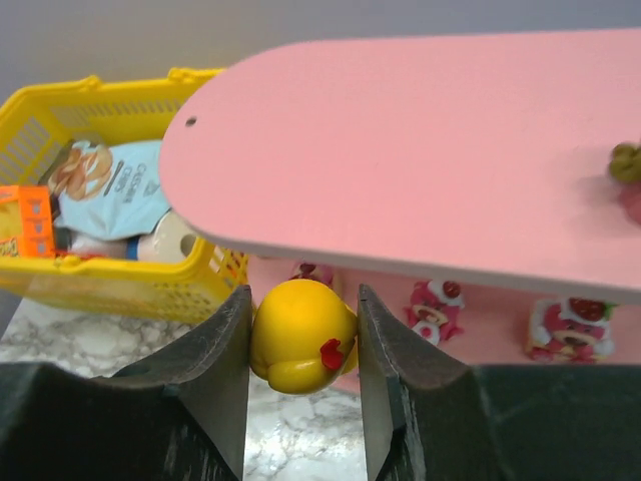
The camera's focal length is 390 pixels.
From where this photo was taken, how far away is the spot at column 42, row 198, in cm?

54.8 centimetres

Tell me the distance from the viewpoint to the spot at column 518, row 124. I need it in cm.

21.7 centimetres

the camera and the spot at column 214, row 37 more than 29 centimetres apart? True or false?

true

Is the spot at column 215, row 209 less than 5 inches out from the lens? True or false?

false

